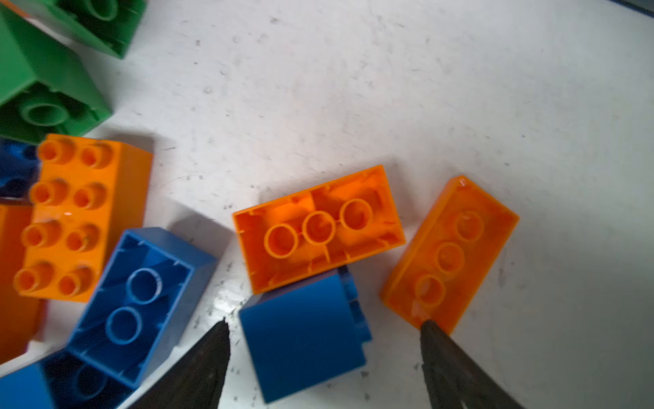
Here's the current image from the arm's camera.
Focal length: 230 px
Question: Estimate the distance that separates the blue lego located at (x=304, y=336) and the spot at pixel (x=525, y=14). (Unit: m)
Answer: 0.184

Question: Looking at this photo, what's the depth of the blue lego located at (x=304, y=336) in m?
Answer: 0.084

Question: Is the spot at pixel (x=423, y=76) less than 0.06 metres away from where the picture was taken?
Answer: no

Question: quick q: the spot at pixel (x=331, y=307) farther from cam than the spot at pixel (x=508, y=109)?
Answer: no

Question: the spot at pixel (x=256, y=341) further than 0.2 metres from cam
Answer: no

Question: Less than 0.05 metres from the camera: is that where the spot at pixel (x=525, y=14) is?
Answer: no

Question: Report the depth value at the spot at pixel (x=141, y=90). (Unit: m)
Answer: 0.117

